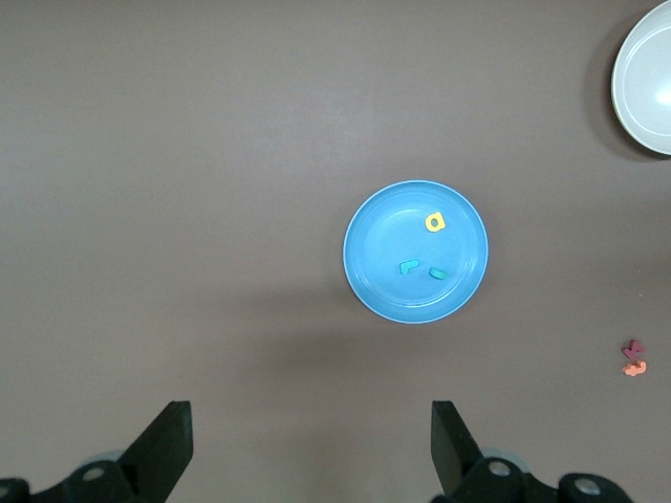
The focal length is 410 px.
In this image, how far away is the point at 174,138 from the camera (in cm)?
55.5

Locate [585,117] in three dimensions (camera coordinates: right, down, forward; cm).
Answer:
(33.7, -18.9, 55.0)

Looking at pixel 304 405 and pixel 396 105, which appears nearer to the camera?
pixel 396 105

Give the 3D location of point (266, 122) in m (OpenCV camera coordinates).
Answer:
(-0.098, -0.182, 0.551)

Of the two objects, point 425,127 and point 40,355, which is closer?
point 425,127

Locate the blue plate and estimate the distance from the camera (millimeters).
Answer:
(377, 262), 569 millimeters

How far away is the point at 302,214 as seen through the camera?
56.9 centimetres

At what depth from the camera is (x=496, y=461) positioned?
0.106 meters

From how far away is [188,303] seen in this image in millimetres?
589

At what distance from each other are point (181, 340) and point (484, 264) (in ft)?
1.468

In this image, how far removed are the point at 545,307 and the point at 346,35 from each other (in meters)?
0.472

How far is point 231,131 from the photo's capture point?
553 millimetres

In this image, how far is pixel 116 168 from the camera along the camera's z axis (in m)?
0.561

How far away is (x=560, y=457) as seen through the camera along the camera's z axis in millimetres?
623

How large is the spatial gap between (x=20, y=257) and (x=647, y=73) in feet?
2.964

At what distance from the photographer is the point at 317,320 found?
1.940 ft

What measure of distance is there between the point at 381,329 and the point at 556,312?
10.12 inches
